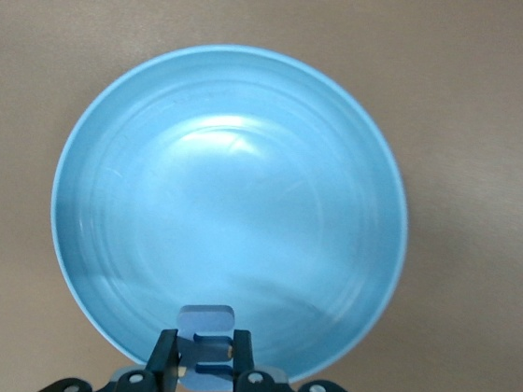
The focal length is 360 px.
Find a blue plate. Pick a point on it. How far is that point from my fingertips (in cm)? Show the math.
Where the fingertips would meet: pixel (204, 364), depth ≈ 16.4 cm
Blue plate: pixel (225, 177), depth ≈ 21.6 cm
Ahead = object depth − fingertip depth = 21.6 − 16.4 = 5.2 cm
Right of the fingertips ≈ 0.9 cm
Down from the fingertips ≈ -9.2 cm
Total distance = √(ahead² + right² + down²) = √(5.2² + 0.9² + (-9.2)²) = 10.6 cm
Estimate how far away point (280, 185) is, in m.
0.213
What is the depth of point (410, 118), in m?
0.201
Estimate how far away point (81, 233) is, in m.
0.227
